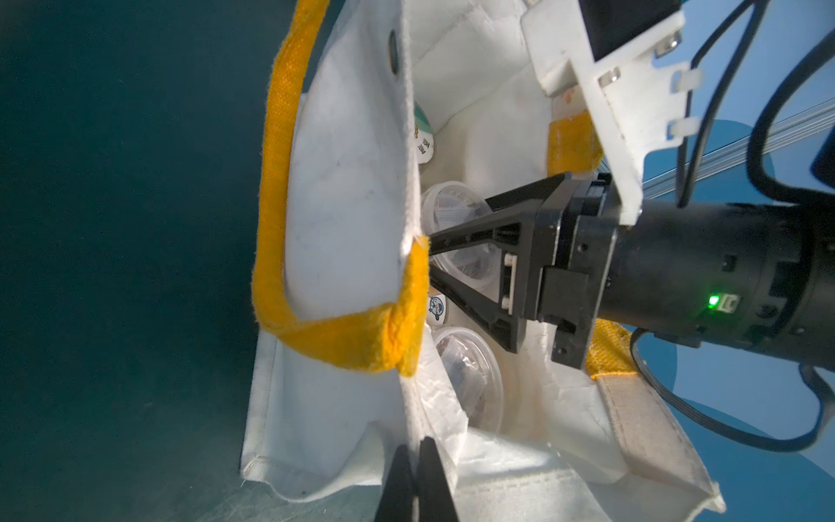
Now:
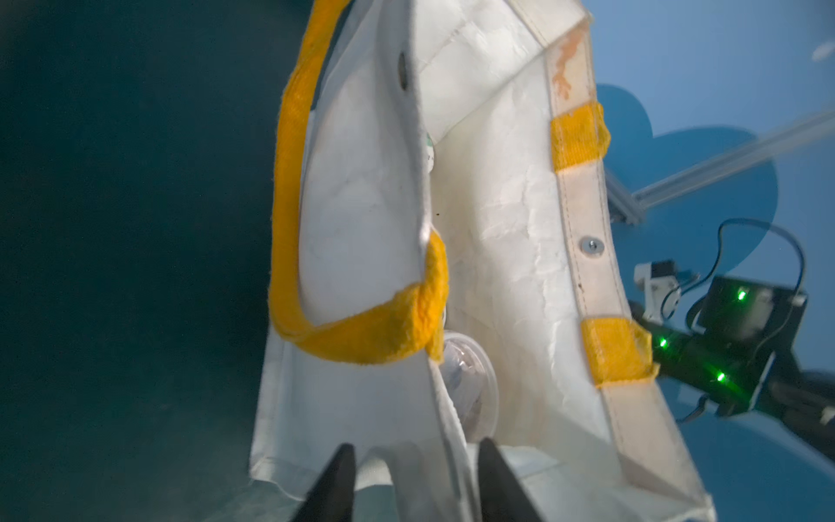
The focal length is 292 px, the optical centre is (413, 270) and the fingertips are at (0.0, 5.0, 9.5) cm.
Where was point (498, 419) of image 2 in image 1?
[502, 415]
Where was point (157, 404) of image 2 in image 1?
[141, 403]
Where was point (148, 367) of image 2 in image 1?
[131, 364]
